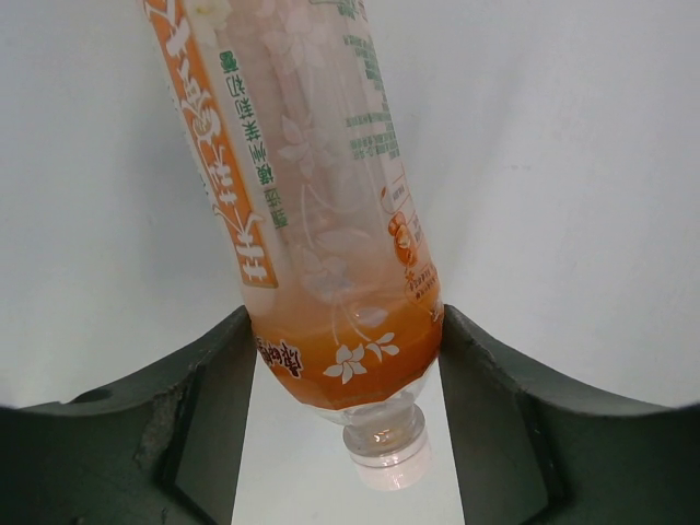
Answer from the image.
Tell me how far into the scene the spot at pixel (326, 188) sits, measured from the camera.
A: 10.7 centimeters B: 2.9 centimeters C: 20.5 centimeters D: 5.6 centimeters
A: 10.7 centimeters
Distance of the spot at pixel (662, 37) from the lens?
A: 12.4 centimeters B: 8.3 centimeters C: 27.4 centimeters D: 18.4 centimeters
D: 18.4 centimeters
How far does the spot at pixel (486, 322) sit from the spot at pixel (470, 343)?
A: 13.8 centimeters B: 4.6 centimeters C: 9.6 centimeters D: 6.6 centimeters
C: 9.6 centimeters
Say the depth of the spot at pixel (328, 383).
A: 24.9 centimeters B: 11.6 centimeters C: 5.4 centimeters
B: 11.6 centimeters
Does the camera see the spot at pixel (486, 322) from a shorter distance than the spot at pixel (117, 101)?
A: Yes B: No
B: No
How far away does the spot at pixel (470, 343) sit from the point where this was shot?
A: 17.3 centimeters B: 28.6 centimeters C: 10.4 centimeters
C: 10.4 centimeters
